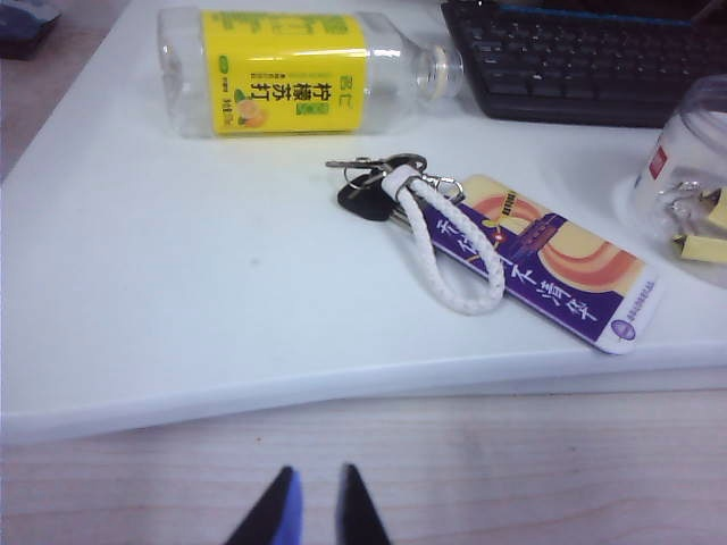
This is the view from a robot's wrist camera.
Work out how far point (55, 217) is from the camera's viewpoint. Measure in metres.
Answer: 0.233 meters
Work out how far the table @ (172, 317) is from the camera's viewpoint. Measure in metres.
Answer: 0.200 meters
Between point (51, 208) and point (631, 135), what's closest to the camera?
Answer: Point (51, 208)
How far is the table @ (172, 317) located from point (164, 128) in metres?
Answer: 0.144 meters
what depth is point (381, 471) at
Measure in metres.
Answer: 0.227 meters
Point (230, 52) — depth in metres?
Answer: 0.261 meters
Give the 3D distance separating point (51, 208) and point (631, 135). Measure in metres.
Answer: 0.355 meters
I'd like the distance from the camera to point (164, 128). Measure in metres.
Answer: 0.295 meters
